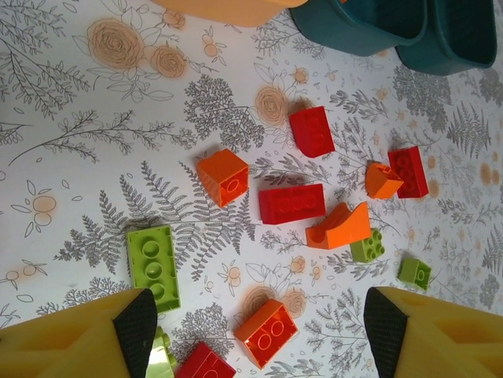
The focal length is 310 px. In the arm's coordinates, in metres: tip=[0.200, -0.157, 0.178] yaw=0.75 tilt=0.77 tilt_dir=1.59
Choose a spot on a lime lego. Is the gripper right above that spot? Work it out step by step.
Lime lego: pixel (153, 266)
Spot straight below the gripper: (144, 255)
Offset right in the picture ≈ 0.007 m
Offset up in the picture ≈ -0.009 m
Picture right, in the arm's axes = (cos(yaw), sin(yaw)) = (cos(0.75), sin(0.75)) = (0.732, 0.682)
Picture up, in the arm's axes = (-sin(yaw), cos(yaw)) = (-0.682, 0.732)
Move = offset right × picture right + offset up × picture up = 0.007 × (0.732, 0.682) + (-0.009) × (-0.682, 0.732) = (0.011, -0.002) m
Target = tip + move = (0.200, -0.157) + (0.011, -0.002) = (0.211, -0.159) m
Length of the move = √(0.011² + (-0.002)²) = 0.011 m
Lined up (within 0.02 m)? 0.011 < 0.02, so yes
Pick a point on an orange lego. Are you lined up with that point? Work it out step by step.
Orange lego: pixel (266, 332)
Spot straight below the gripper: (144, 255)
Offset right in the picture ≈ 0.102 m
Offset up in the picture ≈ -0.072 m
Picture right, in the arm's axes = (cos(yaw), sin(yaw)) = (cos(0.75), sin(0.75)) = (0.732, 0.682)
Picture up, in the arm's axes = (-sin(yaw), cos(yaw)) = (-0.682, 0.732)
Move = offset right × picture right + offset up × picture up = 0.102 × (0.732, 0.682) + (-0.072) × (-0.682, 0.732) = (0.124, 0.017) m
Target = tip + move = (0.200, -0.157) + (0.124, 0.017) = (0.324, -0.140) m
Length of the move = √(0.124² + 0.017²) = 0.125 m
Lined up (within 0.02 m)? 0.125 ≥ 0.02, so no
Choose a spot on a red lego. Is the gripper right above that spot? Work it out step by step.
Red lego: pixel (291, 203)
Spot straight below the gripper: (144, 255)
Offset right in the picture ≈ 0.129 m
Offset up in the picture ≈ 0.040 m
Picture right, in the arm's axes = (cos(yaw), sin(yaw)) = (cos(0.75), sin(0.75)) = (0.732, 0.682)
Picture up, in the arm's axes = (-sin(yaw), cos(yaw)) = (-0.682, 0.732)
Move = offset right × picture right + offset up × picture up = 0.129 × (0.732, 0.682) + 0.040 × (-0.682, 0.732) = (0.067, 0.117) m
Target = tip + move = (0.200, -0.157) + (0.067, 0.117) = (0.267, -0.040) m
Length of the move = √(0.067² + 0.117²) = 0.135 m
Lined up (within 0.02 m)? 0.135 ≥ 0.02, so no
